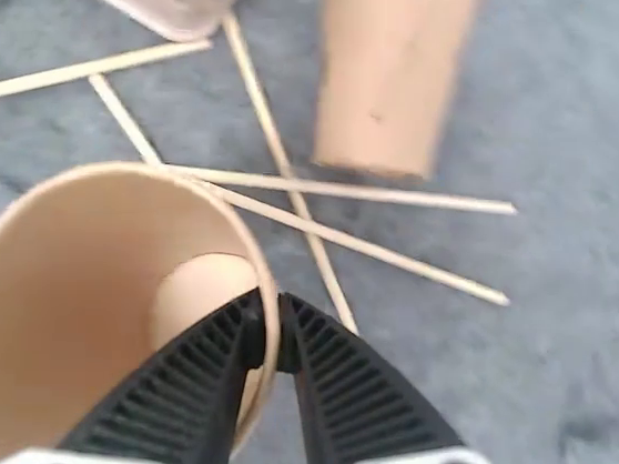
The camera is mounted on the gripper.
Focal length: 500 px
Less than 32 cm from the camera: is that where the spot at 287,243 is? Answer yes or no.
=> yes
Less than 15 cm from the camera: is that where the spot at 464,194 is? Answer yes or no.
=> no
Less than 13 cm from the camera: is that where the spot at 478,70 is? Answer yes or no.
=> no
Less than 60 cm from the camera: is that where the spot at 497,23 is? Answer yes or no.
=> yes
